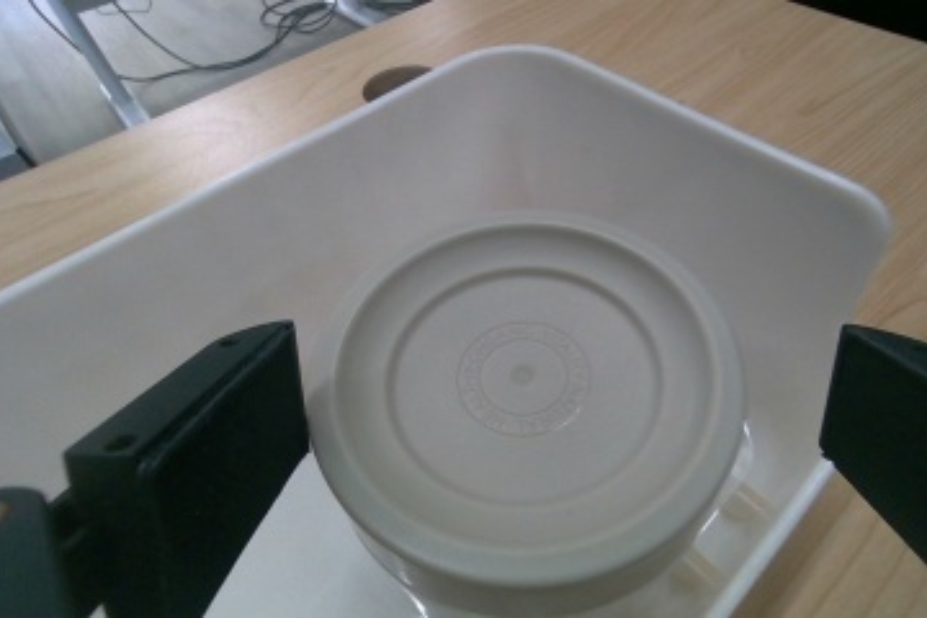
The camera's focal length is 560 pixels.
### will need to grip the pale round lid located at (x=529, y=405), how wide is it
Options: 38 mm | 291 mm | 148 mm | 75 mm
75 mm

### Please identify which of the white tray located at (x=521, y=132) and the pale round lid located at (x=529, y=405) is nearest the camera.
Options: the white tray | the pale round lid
the pale round lid

